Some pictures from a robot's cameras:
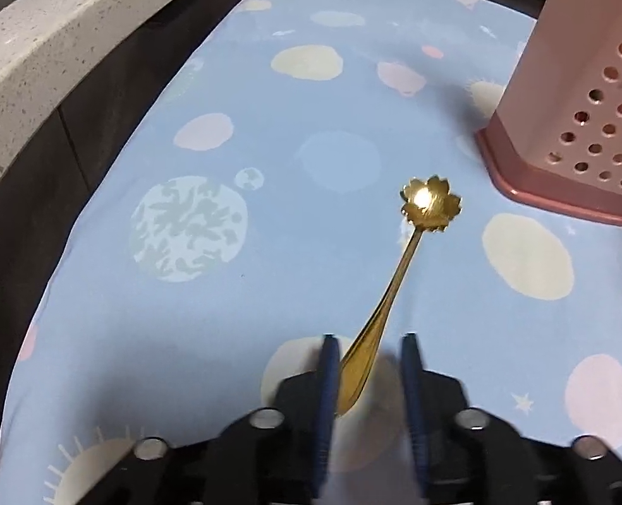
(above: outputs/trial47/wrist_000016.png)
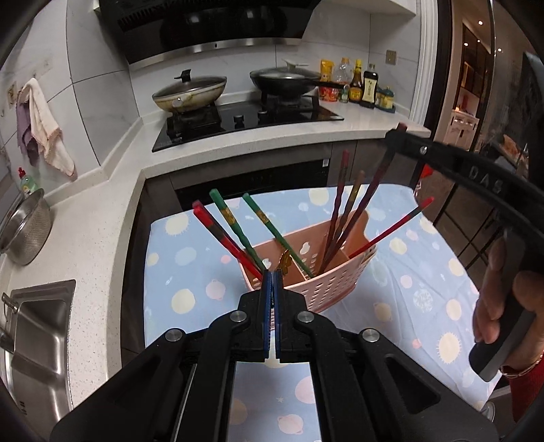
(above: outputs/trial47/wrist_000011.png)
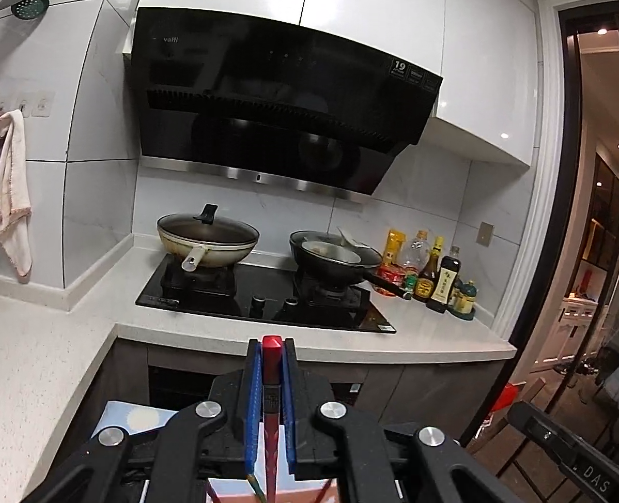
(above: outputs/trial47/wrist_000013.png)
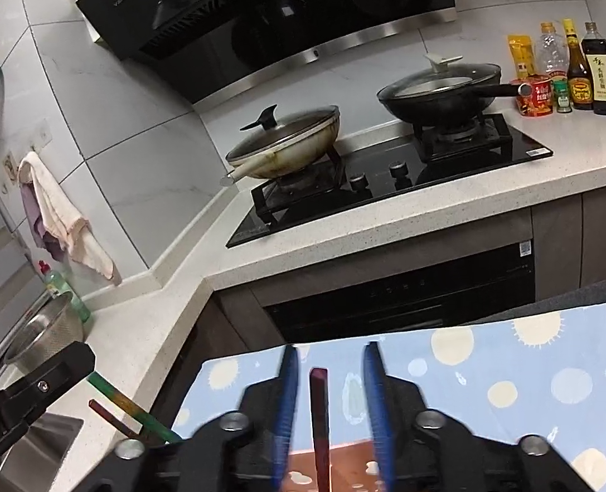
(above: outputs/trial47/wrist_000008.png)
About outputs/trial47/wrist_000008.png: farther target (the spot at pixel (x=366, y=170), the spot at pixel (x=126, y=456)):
The spot at pixel (x=366, y=170)
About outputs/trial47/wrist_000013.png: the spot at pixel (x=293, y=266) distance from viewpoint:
128.4 cm
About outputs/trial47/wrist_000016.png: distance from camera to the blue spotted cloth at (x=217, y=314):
13.9 cm
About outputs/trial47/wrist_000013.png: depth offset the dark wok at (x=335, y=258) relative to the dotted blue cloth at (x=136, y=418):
55.8 cm
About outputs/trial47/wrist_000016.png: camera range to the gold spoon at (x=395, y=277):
15.3 cm
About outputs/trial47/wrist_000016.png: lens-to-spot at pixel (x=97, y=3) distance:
17.2 cm
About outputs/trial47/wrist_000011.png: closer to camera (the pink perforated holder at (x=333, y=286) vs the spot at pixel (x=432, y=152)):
The spot at pixel (x=432, y=152)
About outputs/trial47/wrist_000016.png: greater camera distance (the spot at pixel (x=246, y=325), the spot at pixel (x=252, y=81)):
The spot at pixel (x=252, y=81)
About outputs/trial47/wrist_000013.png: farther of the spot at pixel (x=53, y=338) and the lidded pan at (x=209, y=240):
The lidded pan at (x=209, y=240)
